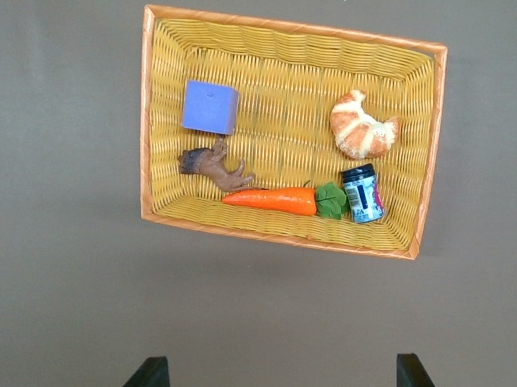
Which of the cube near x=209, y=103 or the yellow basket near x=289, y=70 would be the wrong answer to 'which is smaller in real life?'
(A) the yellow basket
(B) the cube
A
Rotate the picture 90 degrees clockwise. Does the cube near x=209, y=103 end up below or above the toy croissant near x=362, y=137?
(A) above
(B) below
A
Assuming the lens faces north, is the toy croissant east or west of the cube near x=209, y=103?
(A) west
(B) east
B
